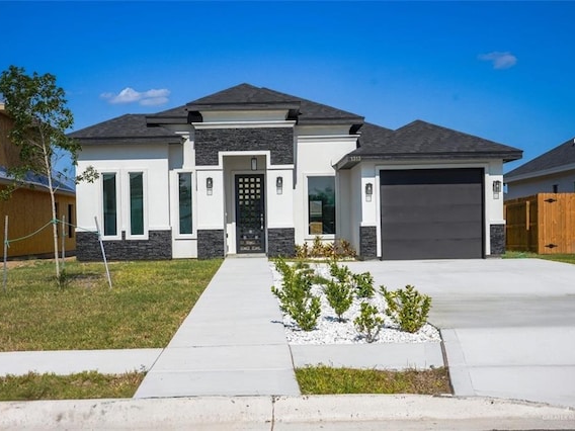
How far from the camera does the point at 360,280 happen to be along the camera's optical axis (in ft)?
37.5

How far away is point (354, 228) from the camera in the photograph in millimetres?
20310

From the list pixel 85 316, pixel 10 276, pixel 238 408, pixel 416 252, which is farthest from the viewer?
pixel 416 252

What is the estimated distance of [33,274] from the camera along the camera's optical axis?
52.6 feet

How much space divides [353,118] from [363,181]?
3.07 metres

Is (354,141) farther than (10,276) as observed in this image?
Yes

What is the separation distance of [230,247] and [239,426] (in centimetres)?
1548

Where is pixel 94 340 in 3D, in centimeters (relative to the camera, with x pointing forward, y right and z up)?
(817, -259, -168)

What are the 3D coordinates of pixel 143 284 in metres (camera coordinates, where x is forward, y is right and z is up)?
(13.45, -3.18, -1.53)

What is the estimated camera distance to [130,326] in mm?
8975

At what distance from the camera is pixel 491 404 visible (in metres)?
5.77

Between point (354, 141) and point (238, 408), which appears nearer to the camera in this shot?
point (238, 408)

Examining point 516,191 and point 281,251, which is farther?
point 516,191

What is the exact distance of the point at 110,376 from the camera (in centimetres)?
655

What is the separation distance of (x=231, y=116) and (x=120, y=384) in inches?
565

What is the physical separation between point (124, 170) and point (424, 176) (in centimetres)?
978

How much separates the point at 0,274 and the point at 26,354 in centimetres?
988

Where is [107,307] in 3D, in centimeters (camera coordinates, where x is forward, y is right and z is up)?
(1060, -313, -159)

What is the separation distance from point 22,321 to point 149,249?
35.6ft

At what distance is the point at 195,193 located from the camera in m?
20.3

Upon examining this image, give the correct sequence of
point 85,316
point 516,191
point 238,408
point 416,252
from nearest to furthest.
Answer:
1. point 238,408
2. point 85,316
3. point 416,252
4. point 516,191

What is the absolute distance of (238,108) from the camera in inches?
764

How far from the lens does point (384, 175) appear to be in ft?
63.0
